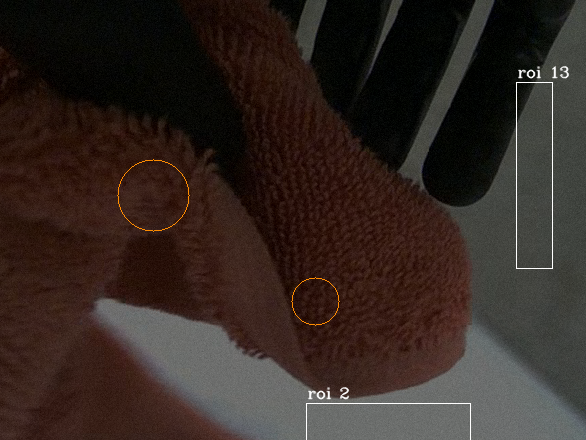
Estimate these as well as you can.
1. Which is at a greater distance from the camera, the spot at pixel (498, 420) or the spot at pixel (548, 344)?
The spot at pixel (548, 344).
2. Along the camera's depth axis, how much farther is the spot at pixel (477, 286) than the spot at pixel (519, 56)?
21.5 in.
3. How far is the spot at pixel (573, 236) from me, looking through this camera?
23.4 in.
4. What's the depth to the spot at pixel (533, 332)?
24.2 in.
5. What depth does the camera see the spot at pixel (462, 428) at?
17.4 in.
